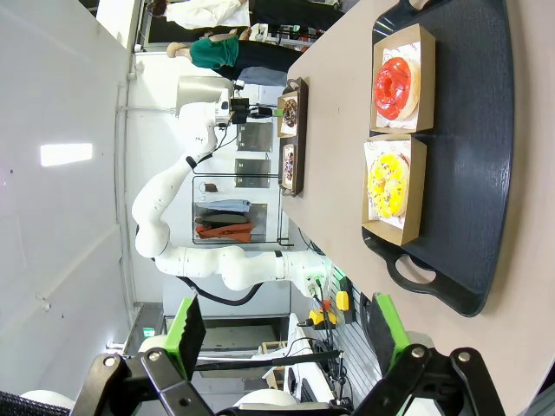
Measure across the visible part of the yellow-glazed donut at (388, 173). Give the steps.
True size ≈ 9.2 cm
Edges: (388, 153), (388, 217)
Size in pixels = 217 − 153 = 64 px
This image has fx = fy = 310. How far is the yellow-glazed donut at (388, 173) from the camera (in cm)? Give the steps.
Distance = focal length × true size ÷ size in pixels = 310 × 9.2 ÷ 64 = 44.6 cm
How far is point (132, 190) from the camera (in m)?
4.094
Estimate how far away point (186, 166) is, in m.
1.034
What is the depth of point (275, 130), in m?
4.400
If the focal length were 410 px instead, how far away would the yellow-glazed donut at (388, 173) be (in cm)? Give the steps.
Distance = focal length × true size ÷ size in pixels = 410 × 9.2 ÷ 64 = 58.9 cm
